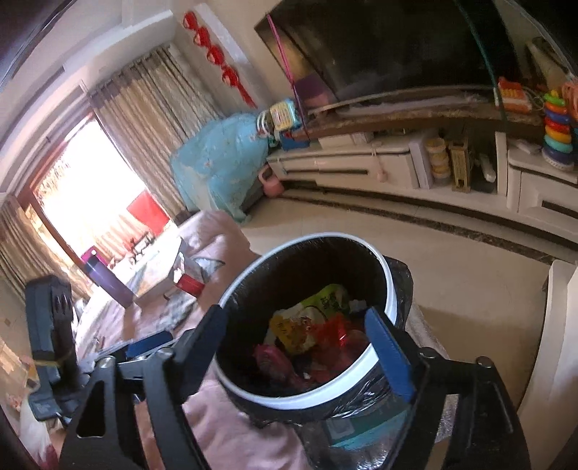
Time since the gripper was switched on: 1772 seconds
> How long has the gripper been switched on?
1772 seconds
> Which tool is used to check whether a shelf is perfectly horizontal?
A spirit level
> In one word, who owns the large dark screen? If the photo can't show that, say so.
Unknown
> What is the depth value of the point at x=311, y=318 (cm)? A rough figure will do.
It's about 25 centimeters away.
> farther from camera: point x=287, y=115 than the point at x=105, y=282? Reply YES or NO.
YES.
> Kindly provide the distance between the point at x=311, y=318 and point x=414, y=247. In cm, please. A rough figure will do.
Around 72 centimeters.
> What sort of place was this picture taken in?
A room in a home
> What's the extra depth of point x=324, y=258 beyond point x=342, y=390 (cm)? A rough figure will do.
Point x=324, y=258 sits 15 centimeters further back.
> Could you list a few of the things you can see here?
Bin, wrappers, curtains, screen, stacking rings
